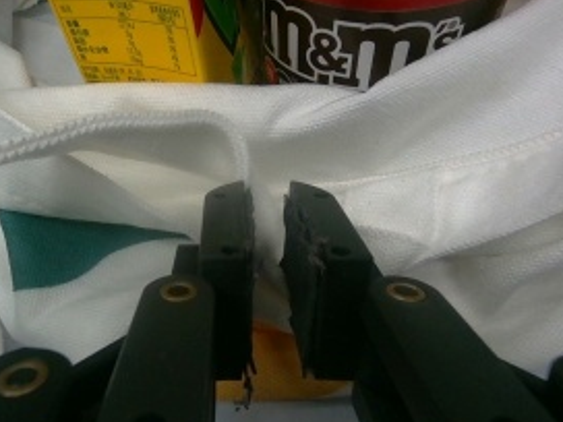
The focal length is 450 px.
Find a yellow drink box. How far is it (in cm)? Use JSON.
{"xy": [145, 7], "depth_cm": 10.7}
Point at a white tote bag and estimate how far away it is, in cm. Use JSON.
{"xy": [485, 162], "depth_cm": 8.6}
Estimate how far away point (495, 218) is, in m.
0.081
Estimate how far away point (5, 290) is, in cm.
11.3
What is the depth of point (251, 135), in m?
0.092
